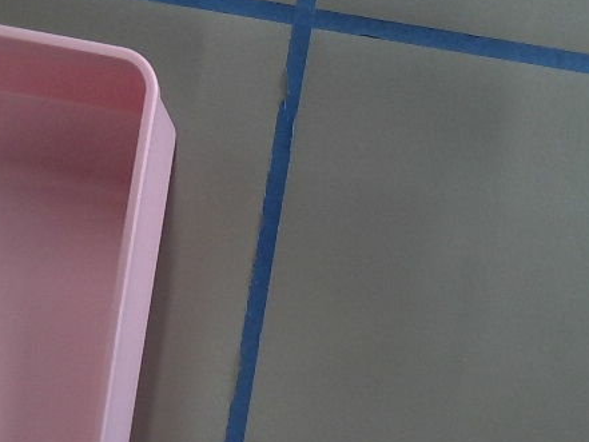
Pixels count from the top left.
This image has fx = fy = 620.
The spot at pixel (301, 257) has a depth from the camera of 33.0 cm.
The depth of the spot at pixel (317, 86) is 32.8 cm.
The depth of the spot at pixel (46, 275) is 32.4 cm.
